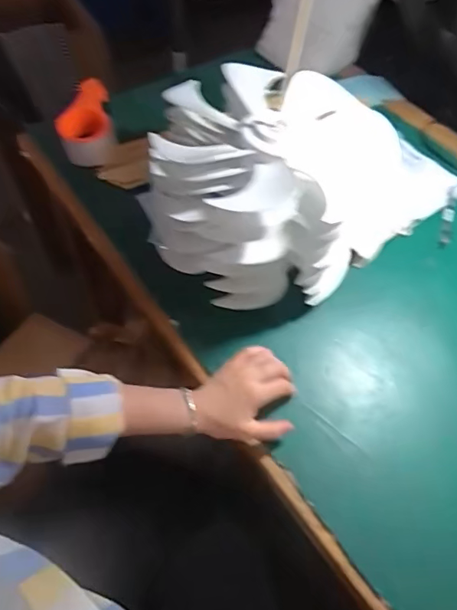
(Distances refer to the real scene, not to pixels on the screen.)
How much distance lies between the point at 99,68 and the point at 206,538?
1001 millimetres

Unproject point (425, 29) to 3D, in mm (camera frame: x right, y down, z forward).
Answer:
(438, -610, 1010)

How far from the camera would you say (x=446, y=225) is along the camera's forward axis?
2.349ft

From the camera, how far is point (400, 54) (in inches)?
42.06

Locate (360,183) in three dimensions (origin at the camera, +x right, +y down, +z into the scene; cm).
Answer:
(18.0, -16.6, 63.1)

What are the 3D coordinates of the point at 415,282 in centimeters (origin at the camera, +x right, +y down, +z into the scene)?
(27.0, -3.3, 66.9)

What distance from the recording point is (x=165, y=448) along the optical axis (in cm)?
57.1

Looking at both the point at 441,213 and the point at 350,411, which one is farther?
the point at 441,213

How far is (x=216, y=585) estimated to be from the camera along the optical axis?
52.6 centimetres

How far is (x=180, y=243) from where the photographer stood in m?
0.612

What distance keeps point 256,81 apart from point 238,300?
0.975 feet

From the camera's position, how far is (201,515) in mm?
556

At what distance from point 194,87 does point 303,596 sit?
0.608m

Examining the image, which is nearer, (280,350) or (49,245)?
(280,350)

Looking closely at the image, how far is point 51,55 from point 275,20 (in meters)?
0.514

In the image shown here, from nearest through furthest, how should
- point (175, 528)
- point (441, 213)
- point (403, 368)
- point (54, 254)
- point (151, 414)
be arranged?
point (151, 414) < point (175, 528) < point (403, 368) < point (441, 213) < point (54, 254)

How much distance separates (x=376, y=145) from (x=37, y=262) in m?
0.773

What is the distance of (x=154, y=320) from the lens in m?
0.633

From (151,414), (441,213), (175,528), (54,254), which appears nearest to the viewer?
(151,414)

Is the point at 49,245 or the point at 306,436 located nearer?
the point at 306,436

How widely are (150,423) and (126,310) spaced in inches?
24.48

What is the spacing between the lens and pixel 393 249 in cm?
68.4

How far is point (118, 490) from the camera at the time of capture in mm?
555
